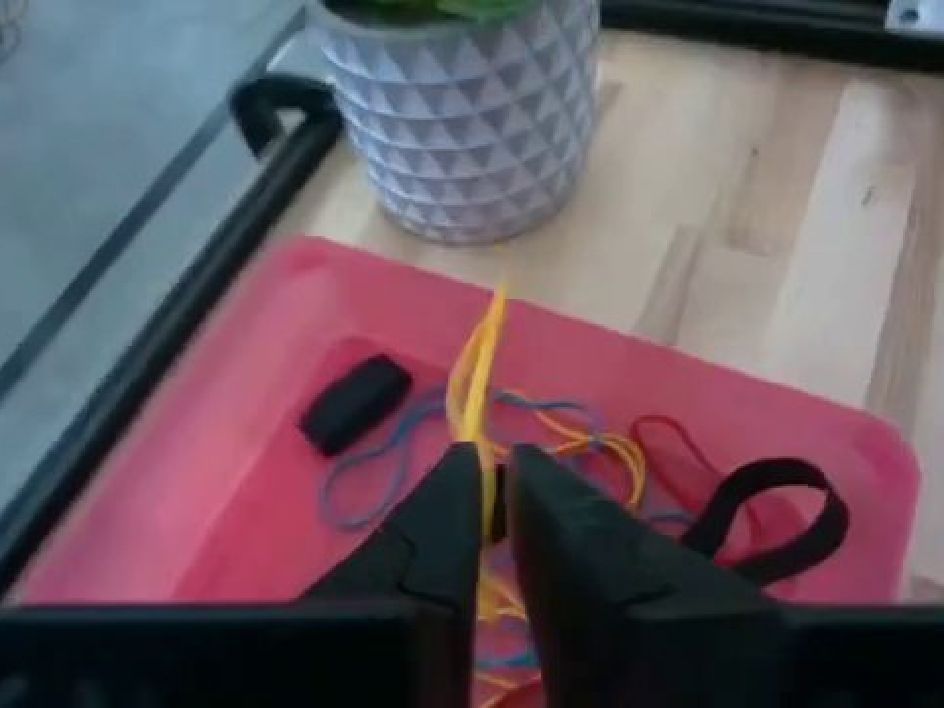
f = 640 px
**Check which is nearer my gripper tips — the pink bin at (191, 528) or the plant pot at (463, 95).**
The plant pot

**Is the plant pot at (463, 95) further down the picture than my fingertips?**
No

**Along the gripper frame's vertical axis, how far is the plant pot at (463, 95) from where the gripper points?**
Up by 0.069 m

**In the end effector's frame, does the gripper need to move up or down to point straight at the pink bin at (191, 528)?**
Down

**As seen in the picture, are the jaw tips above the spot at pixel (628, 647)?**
Yes

